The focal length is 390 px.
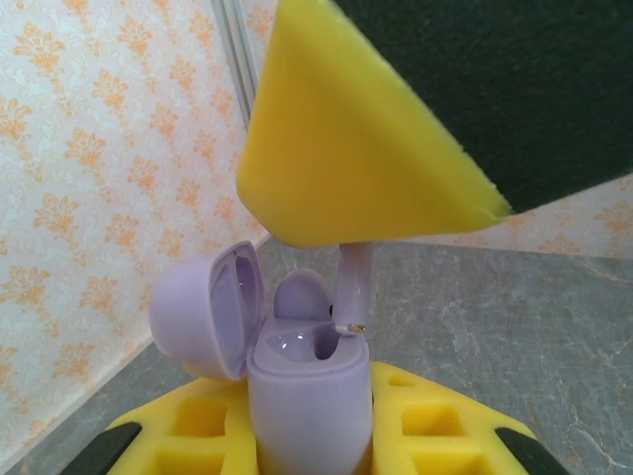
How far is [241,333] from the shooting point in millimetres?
68

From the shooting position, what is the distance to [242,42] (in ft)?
2.356

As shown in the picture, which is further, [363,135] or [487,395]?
[487,395]

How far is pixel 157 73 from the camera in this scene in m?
0.610

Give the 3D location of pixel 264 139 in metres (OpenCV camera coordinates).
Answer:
(-0.006, -0.014, 0.053)

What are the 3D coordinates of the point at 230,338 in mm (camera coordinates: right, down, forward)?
(-13, 17, 64)

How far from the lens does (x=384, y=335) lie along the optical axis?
19.91 inches

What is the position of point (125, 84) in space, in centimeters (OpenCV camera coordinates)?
(-27.2, -22.4, 56.3)

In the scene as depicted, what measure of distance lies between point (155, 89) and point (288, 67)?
0.651 m

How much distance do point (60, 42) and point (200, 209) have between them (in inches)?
12.40

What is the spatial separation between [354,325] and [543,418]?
40.3 cm

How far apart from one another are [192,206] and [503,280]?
52.0 cm

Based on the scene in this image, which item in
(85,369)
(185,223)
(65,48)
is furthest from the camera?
(185,223)

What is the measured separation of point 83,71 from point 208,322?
588mm

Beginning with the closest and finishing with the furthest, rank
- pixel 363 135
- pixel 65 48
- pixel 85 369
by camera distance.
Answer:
pixel 363 135
pixel 65 48
pixel 85 369

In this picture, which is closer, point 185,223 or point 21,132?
point 21,132

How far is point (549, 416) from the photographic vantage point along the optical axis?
36.8 centimetres

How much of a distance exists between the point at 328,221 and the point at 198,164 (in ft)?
2.233

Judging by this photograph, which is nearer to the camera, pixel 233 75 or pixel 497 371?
pixel 497 371

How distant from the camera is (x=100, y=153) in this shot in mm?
540

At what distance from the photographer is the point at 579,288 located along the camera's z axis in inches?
20.25

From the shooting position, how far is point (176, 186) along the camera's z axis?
65.6cm

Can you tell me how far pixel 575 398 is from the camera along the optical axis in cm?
37.9
